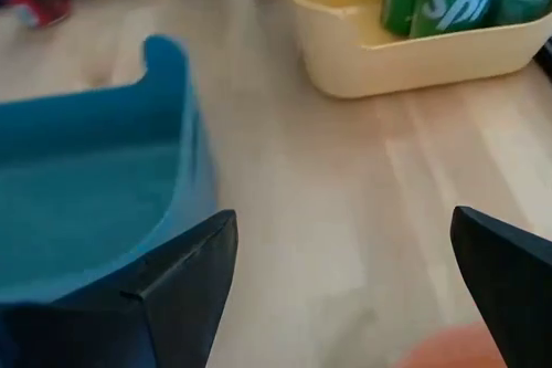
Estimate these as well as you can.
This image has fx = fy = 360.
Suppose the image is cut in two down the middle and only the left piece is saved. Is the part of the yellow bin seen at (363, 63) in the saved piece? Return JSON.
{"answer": "no"}
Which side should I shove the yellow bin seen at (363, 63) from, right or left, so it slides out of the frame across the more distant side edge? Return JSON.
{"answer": "right"}
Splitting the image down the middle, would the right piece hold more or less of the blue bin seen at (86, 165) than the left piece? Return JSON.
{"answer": "less"}
